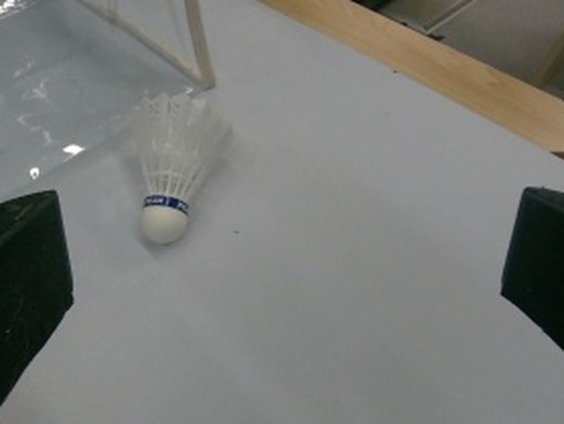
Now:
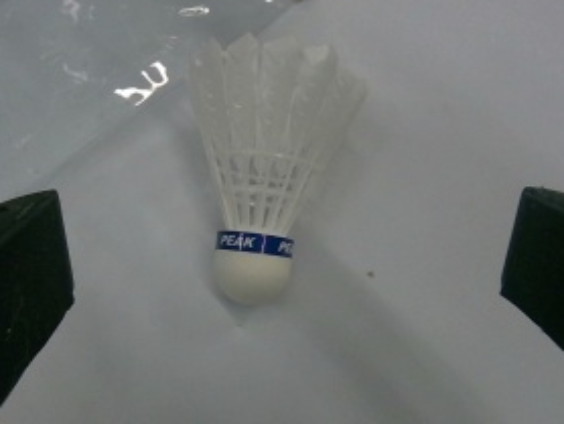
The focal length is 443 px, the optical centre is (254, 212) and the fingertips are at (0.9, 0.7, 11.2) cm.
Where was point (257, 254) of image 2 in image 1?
[165, 207]
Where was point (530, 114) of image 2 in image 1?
[339, 152]
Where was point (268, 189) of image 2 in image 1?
[173, 173]
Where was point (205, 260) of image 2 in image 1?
[137, 224]
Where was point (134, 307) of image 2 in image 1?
[90, 251]
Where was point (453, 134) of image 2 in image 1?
[292, 161]
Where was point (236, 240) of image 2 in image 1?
[153, 200]
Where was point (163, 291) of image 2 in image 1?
[109, 242]
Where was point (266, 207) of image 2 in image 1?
[172, 183]
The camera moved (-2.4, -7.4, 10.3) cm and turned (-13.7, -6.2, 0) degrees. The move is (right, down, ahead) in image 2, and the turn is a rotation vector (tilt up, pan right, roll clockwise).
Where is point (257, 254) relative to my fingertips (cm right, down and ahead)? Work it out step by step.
In image 1: (165, 207)
Lens distortion: small
Corrected for the turn = (165, 207) rotated by (13.7, 6.2, 0) degrees = (212, 100)
Parallax in y = 100 - 254 = -154 px
Pixels from centre = 100 - 212 = -112 px
Depth = (focal length · move down - pixels from centre · move ahead) / parallax = (443 · (-7.4) - (-112) · 10.3) / (-154) = (-3278.2 - (-1153.6)) / (-154) = -2124.6 / (-154) = 13.8 cm
Right of the camera = (x - centre x) · depth / focal length = (257 - 254) · 13.8 / 443 = 0.1 cm
Down from the camera = (y - centre y) · depth / focal length = (254 - 212) · 13.8 / 443 = 1.3 cm
From the fingertips = (right, down, depth) - fingertips = (0.1, 1.3, 13.8) - (0.9, 0.7, 11.2) = (-0.8, 0.6, 2.6) cm
Would closing now pinch that exact spot? no
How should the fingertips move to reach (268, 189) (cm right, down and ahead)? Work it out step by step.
In image 1: (173, 173)
Lens distortion: small
Corrected for the turn = (173, 173) rotated by (13.7, 6.2, 0) degrees = (219, 63)
Parallax in y = 63 - 189 = -126 px
Pixels from centre = 63 - 212 = -149 px
Depth = (focal length · move down - pixels from centre · move ahead) / parallax = (443 · (-7.4) - (-149) · 10.3) / (-126) = (-3278.2 - (-1534.7)) / (-126) = -1743.5 / (-126) = 13.8 cm
Right of the camera = (x - centre x) · depth / focal length = (268 - 254) · 13.8 / 443 = 0.4 cm
Down from the camera = (y - centre y) · depth / focal length = (189 - 212) · 13.8 / 443 = -0.7 cm
From the fingertips = (right, down, depth) - fingertips = (0.4, -0.7, 13.8) - (0.9, 0.7, 11.2) = (-0.5, -1.4, 2.6) cm
Would closing now pinch that exact spot? no
